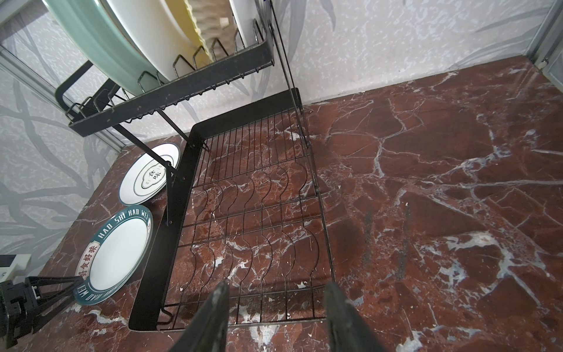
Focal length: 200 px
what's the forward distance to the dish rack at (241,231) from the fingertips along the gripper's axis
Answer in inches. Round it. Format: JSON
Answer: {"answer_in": 9}
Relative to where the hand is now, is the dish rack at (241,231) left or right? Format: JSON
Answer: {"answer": "left"}
